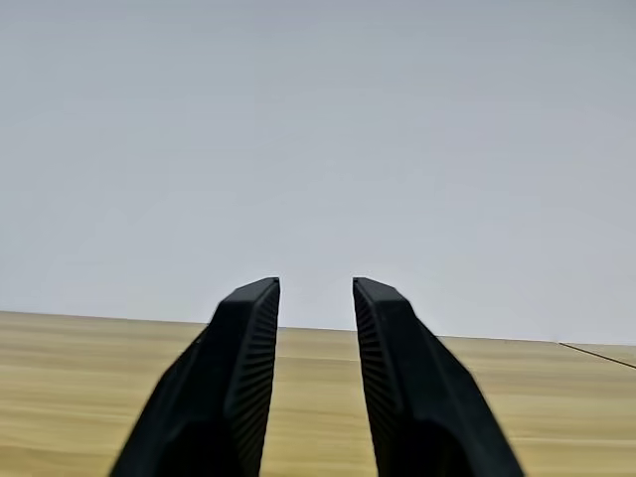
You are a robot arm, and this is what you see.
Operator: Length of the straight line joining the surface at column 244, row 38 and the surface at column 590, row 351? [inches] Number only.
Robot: 41.6
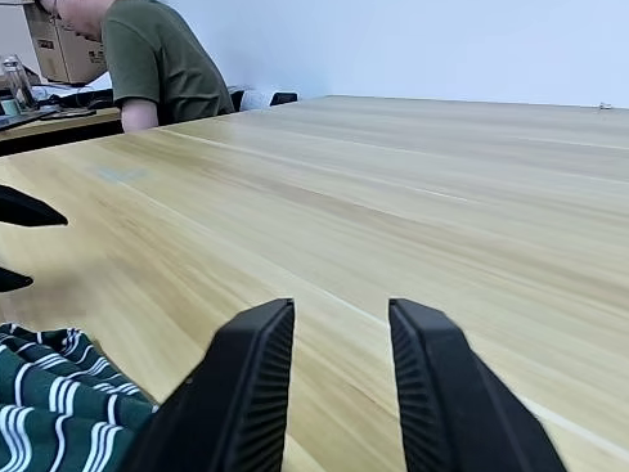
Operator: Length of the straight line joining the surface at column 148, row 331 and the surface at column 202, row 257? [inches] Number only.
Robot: 3.7
